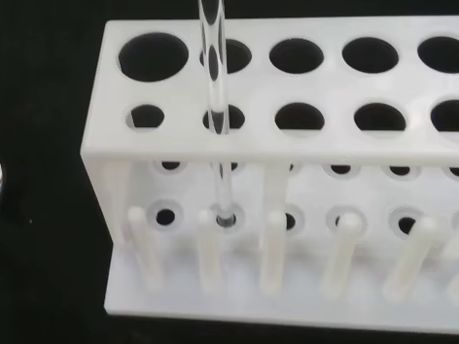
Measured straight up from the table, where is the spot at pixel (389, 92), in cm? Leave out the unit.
8.8

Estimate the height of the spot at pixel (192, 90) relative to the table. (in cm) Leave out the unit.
8.8

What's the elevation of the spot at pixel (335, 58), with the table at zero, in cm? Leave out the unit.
8.8

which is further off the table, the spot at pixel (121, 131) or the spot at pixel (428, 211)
spot at pixel (121, 131)

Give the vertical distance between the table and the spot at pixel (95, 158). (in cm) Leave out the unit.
8.3

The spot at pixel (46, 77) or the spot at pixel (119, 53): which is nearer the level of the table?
spot at pixel (46, 77)

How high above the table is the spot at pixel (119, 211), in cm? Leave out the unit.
3.9

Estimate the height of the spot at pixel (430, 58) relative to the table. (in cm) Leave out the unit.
8.1

